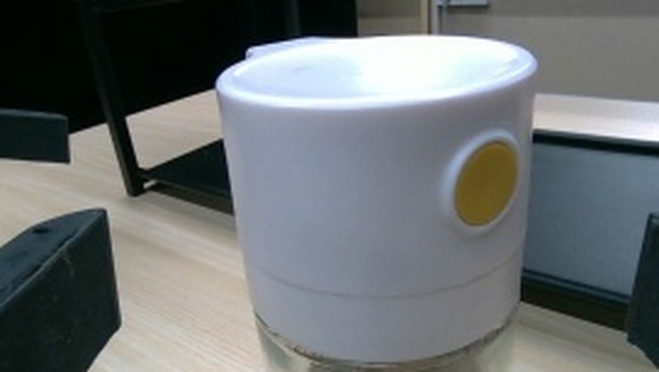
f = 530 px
depth from camera for the jar @ (378,251)
[a] 9.1 cm [b] 64.4 cm [c] 33.6 cm [d] 17.5 cm
a
Depth-wise, the spot at (74,344) or the spot at (526,37): which comes first?
[a] the spot at (526,37) [b] the spot at (74,344)
b
How far does the camera sit from the spot at (161,134)?
[a] 82.7 cm [b] 176.7 cm [c] 120.9 cm [d] 56.6 cm
d
Need to know how much deeper the spot at (341,6) is than the spot at (589,329).
[a] 79.9 cm [b] 52.0 cm [c] 122.6 cm [d] 33.9 cm
c
Figure out the depth difference between the spot at (645,49) and the closer spot at (49,195)
[a] 450.2 cm [b] 100.9 cm [c] 213.2 cm
b
